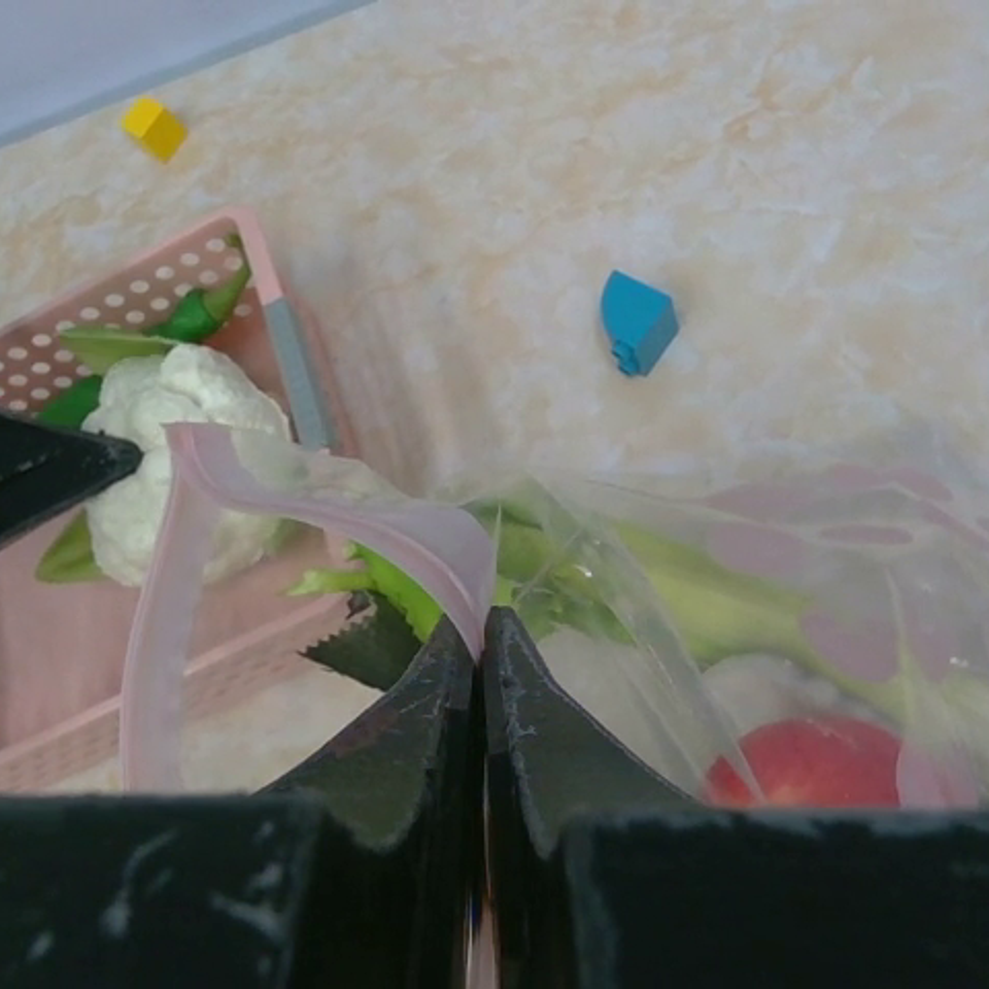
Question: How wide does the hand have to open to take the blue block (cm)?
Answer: 3.4 cm

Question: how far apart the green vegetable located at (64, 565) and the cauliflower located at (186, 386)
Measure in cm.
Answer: 11.9 cm

